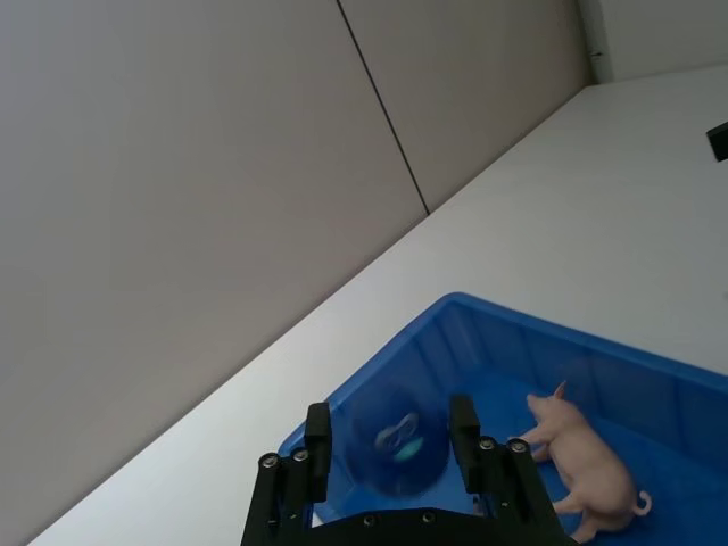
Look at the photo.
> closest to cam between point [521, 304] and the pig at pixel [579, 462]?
pig at pixel [579, 462]
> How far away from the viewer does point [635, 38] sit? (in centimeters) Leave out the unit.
66.3
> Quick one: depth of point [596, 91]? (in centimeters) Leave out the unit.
72.6
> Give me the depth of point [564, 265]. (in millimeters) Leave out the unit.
421
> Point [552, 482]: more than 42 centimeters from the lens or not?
no
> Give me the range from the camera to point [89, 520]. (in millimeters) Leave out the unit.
402
